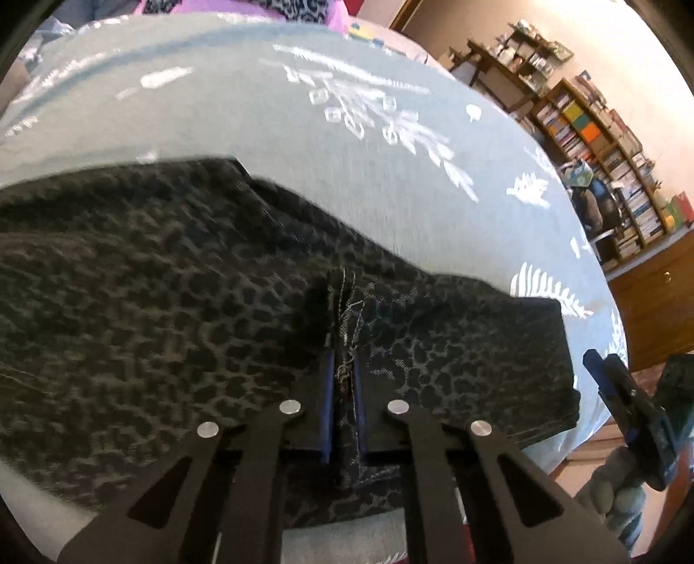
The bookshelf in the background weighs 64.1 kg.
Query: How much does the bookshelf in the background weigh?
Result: 64.1 kg
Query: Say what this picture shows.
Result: A two-fingered gripper is at a piece of black animal-print clothing or cloth spread on a pale blue cover with white leaf designs.
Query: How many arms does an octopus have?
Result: An octopus has eight arms.
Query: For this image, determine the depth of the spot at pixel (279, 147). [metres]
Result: 0.218
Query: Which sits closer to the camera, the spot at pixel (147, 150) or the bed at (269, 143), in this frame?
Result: spot at pixel (147, 150)
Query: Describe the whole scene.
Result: A dark, spotted piece of fabric lies partly folded on a light blue-grey cover printed with white leaves and sprigs, with gripper fingers reaching in from the bottom. Another dark gripper-like device shows at the right edge. Behind it is a room with pale walls and shelves full of books and other items.
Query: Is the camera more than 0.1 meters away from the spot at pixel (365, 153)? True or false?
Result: True.
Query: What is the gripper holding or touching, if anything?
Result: Dark animal-print fabric
